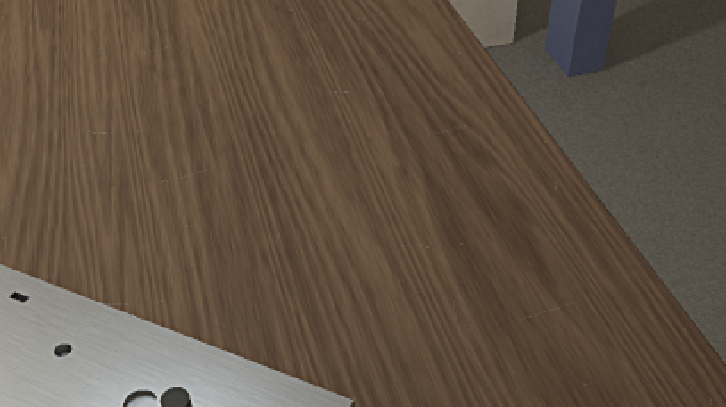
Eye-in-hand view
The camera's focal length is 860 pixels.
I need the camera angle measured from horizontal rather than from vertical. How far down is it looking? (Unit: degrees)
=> 38
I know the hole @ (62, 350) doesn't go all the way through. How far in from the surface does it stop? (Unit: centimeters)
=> 0.5
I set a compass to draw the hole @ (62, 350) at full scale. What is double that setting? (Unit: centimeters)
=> 0.8
